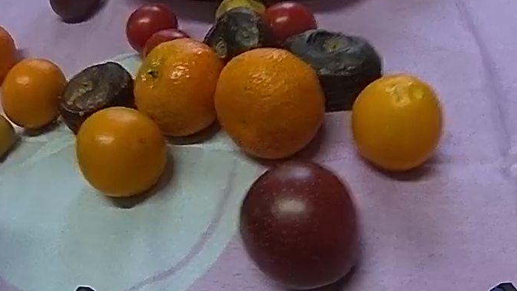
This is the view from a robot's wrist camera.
Suppose the dark red tomato at pixel (149, 19) was accidentally set down in the smooth orange fruit at pixel (267, 95)'s spot. To return it, should it go left or right in this view? Left.
Measuring each object's horizontal distance from the right edge of the image, which is farther, the dark red tomato at pixel (149, 19) or the smooth orange fruit at pixel (267, 95)? The dark red tomato.
